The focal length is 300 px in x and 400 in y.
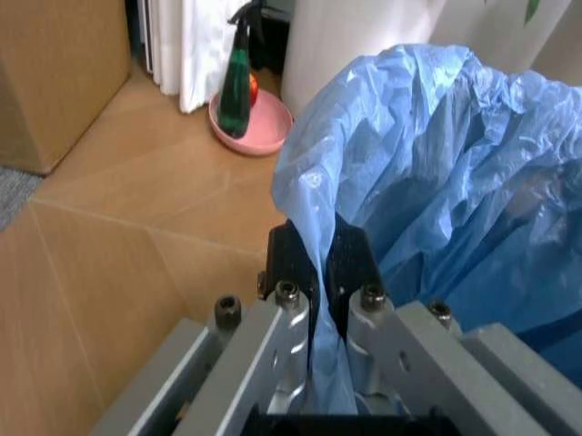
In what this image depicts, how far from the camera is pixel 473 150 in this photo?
0.179 meters

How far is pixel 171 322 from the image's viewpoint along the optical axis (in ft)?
1.472

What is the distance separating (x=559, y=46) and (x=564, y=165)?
3.119 feet

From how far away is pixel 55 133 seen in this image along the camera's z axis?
52.7 cm

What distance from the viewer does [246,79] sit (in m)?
0.664

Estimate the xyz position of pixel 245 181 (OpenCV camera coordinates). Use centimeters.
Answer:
(-9.6, -6.2, 65.5)

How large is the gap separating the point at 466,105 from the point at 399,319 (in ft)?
0.448

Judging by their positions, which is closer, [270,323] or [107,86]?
[270,323]

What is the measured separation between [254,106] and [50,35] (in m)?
0.435

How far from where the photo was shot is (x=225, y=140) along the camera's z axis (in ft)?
2.235

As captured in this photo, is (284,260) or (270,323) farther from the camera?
(284,260)

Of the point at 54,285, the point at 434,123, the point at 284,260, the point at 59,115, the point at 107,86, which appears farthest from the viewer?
the point at 107,86

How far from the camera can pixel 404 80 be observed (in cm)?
14.6

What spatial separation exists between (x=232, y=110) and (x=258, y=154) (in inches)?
3.82

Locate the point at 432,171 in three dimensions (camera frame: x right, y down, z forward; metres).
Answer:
(0.089, -0.022, 0.181)

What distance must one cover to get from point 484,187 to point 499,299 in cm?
7.3

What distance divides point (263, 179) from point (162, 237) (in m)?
0.242

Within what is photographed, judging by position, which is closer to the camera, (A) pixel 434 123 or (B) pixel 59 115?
(A) pixel 434 123

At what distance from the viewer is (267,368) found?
0.253ft

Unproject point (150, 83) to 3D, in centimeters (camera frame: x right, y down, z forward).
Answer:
(-36.4, -26.6, 76.5)

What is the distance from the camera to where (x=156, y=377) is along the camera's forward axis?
0.070 meters

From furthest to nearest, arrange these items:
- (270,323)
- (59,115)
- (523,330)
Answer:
(59,115)
(523,330)
(270,323)

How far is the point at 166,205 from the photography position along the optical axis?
56.6 cm
